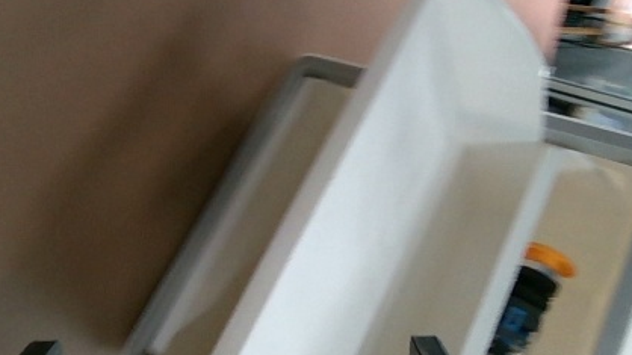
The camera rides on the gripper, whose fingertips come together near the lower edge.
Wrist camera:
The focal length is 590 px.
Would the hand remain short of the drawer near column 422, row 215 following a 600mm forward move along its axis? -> no
